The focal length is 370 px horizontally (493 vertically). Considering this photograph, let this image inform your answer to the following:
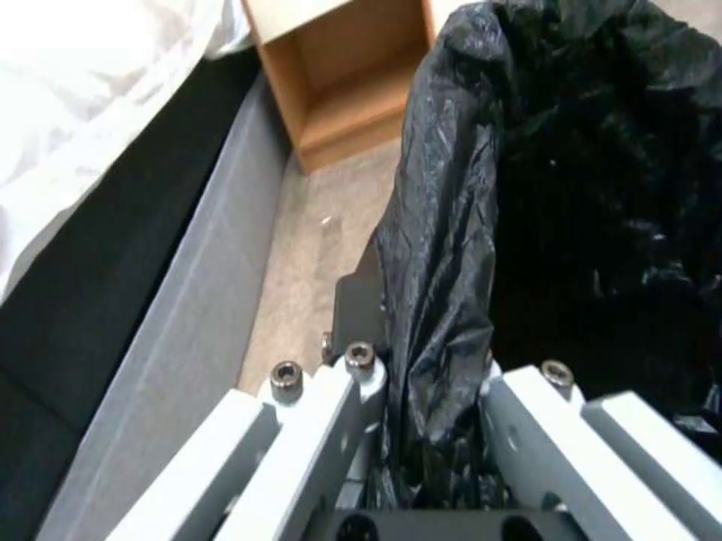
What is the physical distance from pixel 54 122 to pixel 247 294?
15.47 inches

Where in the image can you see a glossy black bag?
(572, 188)

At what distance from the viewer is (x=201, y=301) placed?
1.949 feet

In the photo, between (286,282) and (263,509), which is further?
(286,282)

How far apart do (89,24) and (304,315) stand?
1.471ft

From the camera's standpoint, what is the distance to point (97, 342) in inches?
17.83

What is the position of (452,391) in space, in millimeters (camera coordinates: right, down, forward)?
(24, 24, 94)

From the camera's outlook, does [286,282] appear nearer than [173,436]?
No

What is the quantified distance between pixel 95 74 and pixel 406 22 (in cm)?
89.0

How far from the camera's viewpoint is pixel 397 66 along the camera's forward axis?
106.8 centimetres

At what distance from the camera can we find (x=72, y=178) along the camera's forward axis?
400 mm

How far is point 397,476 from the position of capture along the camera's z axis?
0.095 metres

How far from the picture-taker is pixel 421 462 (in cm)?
9.2

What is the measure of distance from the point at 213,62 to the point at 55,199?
0.544 m

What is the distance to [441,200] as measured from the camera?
105 mm

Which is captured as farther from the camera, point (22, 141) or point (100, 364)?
point (100, 364)

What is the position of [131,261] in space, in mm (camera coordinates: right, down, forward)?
(-327, -7, 522)

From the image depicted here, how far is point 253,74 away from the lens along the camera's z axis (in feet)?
3.348
